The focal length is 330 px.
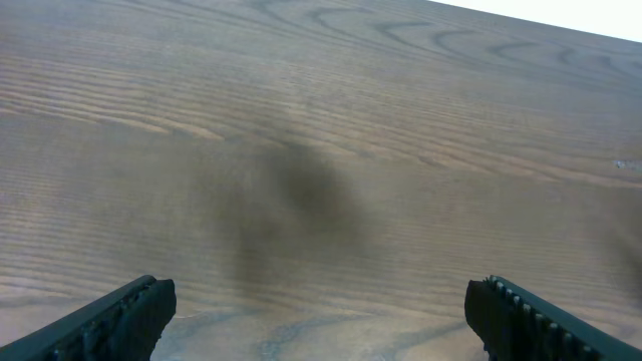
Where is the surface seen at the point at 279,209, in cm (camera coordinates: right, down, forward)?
(-4.8, 3.0, 35.4)

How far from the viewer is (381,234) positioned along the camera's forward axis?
1.184 feet

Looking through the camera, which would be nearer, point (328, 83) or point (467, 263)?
point (467, 263)

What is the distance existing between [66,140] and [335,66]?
13.35 inches

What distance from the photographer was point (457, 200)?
15.64 inches

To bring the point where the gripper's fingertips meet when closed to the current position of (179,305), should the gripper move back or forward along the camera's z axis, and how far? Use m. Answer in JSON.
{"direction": "forward", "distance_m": 0.201}

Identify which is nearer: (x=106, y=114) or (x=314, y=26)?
(x=106, y=114)

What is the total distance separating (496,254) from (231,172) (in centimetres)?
31.6

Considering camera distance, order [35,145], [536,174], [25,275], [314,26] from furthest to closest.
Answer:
[314,26]
[536,174]
[35,145]
[25,275]

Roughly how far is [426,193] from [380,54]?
233mm

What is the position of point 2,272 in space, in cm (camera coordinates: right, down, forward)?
(-28.2, 8.0, 28.4)

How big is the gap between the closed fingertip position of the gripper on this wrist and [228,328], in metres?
0.239

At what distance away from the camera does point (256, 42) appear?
46.1 centimetres

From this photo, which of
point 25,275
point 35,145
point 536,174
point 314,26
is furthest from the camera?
point 314,26

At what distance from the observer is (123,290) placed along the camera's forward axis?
7.9 cm

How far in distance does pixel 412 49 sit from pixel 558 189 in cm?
29.0

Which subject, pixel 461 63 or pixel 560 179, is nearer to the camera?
pixel 560 179

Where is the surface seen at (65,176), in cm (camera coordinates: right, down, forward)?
(-26.4, -0.4, 33.0)

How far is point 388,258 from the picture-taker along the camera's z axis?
1.147 ft

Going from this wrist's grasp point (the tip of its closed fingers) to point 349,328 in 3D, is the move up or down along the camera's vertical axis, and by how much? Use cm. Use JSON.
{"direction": "down", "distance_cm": 10.8}

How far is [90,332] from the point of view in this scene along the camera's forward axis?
0.208 feet

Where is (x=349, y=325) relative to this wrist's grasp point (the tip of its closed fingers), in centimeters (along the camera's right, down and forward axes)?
(2.6, 10.5, 21.8)

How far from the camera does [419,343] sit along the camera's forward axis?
31.6 centimetres

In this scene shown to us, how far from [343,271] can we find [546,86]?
465mm

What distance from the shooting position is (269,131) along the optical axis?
39.6 centimetres

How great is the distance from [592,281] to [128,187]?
20.93 inches

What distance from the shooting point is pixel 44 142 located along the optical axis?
343 millimetres
